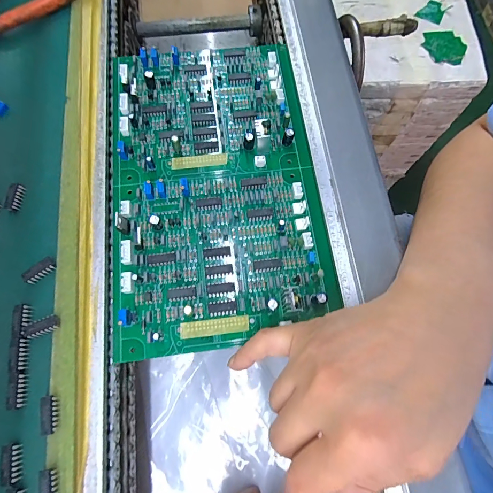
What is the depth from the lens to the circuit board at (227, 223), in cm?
24.0
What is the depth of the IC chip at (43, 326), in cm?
19.3
